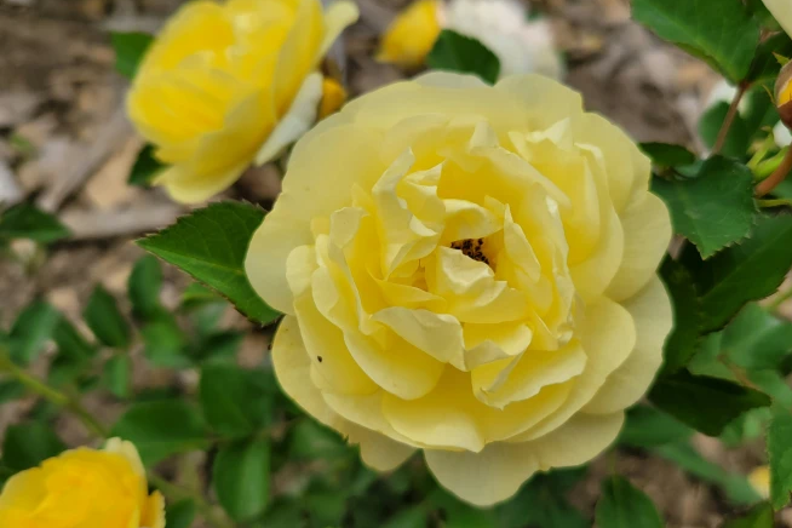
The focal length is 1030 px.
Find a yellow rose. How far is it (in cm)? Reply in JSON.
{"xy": [468, 280], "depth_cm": 18.6}
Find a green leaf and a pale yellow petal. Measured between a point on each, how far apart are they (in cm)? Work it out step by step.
Green leaf: at (216, 252), depth ≈ 20.5 cm
Pale yellow petal: at (641, 354), depth ≈ 19.1 cm
Offset in the image plane ≈ 8.4 cm
Depth offset = 20.5 - 19.1 = 1.4 cm
Total distance = √(offset in the image plane² + depth offset²) = √(8.4² + 1.4²) = 8.5 cm
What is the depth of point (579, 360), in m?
0.185
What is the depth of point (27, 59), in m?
0.518
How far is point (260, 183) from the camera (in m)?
0.474
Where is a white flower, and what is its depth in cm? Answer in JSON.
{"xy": [504, 32], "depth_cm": 35.6}
